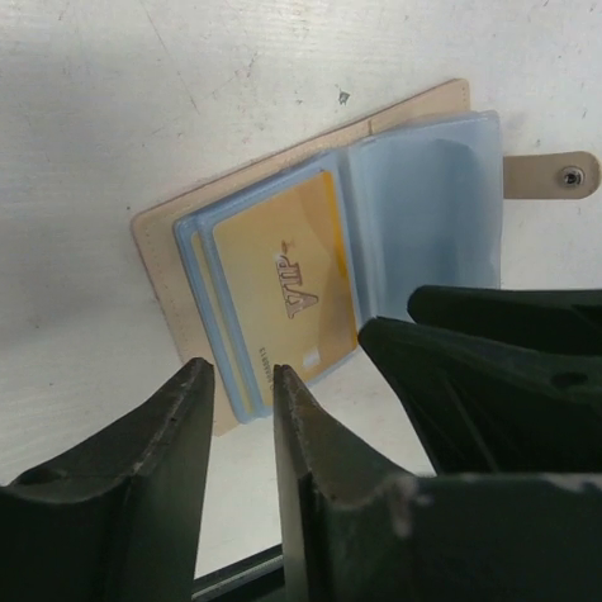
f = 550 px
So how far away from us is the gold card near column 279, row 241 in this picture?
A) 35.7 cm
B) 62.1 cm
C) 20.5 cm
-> C
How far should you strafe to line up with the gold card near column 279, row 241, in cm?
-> right: 1.2 cm
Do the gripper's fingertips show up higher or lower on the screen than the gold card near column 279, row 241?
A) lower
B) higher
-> A
